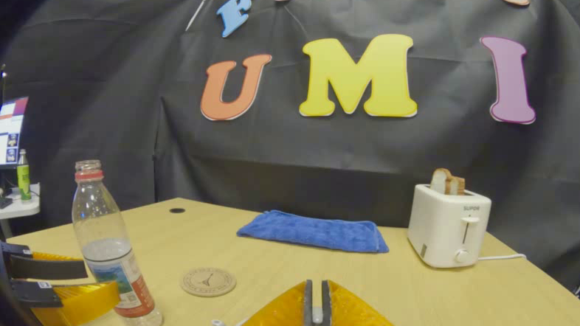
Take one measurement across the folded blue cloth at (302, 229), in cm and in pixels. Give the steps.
Physical size ≈ 36.0 cm
Opposite edges: (248, 223), (384, 239)
Size in pixels = √((384 − 248)² + (239 − 223)²) = 137 px
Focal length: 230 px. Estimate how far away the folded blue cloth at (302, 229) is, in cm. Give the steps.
Distance from the camera = focal length × physical size / size in pixels = 230 × 36.0 / 137 = 60.4 cm
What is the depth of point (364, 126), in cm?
65.3
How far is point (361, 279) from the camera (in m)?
0.385
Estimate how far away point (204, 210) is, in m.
0.731
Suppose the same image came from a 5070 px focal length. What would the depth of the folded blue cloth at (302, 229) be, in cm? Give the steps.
Distance from the camera = focal length × physical size / size in pixels = 5070 × 36.0 / 137 = 1332.3 cm
